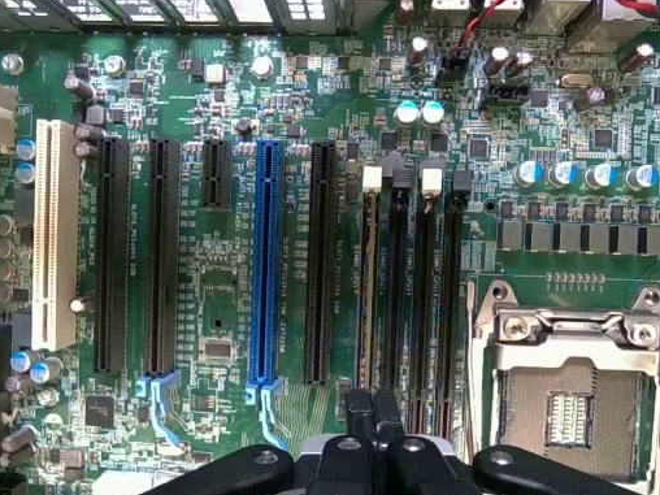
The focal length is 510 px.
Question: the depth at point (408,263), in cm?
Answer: 19.2

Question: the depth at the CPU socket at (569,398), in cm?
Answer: 18.8

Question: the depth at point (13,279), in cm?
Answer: 20.0

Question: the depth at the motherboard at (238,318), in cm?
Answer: 19.8

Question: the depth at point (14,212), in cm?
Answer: 19.8

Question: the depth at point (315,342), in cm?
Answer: 18.8

